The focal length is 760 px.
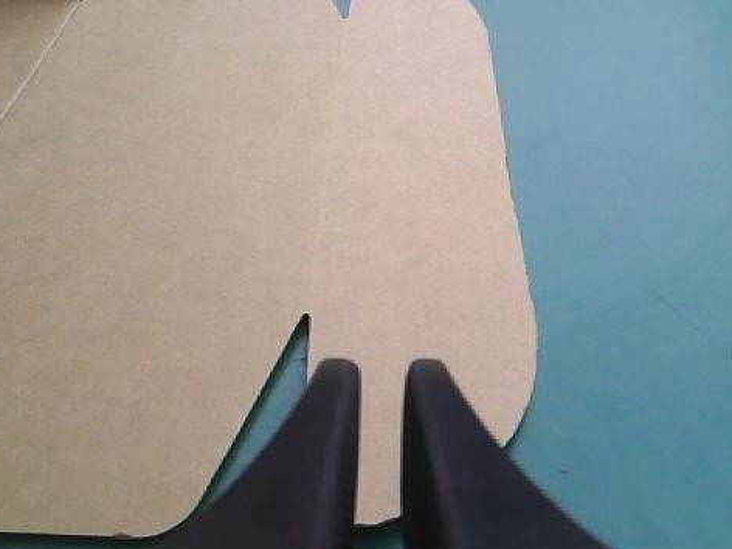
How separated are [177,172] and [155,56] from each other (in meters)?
0.12

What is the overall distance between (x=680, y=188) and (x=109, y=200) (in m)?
0.30

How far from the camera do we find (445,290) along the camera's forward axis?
355 mm

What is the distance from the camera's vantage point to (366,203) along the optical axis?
1.293 feet

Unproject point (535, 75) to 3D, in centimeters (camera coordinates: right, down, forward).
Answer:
(11.1, -13.0, 49.1)

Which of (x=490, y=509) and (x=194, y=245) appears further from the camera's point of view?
(x=194, y=245)

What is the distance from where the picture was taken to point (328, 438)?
0.09 m

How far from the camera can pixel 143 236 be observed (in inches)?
14.38

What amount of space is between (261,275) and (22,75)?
0.22 meters

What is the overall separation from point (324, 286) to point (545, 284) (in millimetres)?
104

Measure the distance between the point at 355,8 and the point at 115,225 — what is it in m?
0.27

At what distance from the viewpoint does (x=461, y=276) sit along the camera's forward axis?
36.2 centimetres

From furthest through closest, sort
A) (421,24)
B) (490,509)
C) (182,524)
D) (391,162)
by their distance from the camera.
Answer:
1. (421,24)
2. (391,162)
3. (182,524)
4. (490,509)

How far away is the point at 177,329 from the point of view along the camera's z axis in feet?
1.08

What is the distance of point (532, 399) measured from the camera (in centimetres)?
31.7

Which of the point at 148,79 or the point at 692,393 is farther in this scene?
the point at 148,79

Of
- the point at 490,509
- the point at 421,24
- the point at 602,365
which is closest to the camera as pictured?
the point at 490,509

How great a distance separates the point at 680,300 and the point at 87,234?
0.28 metres

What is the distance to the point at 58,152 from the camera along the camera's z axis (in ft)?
1.32

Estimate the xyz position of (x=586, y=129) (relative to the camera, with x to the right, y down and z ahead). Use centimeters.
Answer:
(13.2, -8.6, 45.1)

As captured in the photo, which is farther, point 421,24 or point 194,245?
point 421,24

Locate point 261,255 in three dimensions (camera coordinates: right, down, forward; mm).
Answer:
(-49, -9, 362)

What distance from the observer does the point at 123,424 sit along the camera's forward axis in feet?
0.97
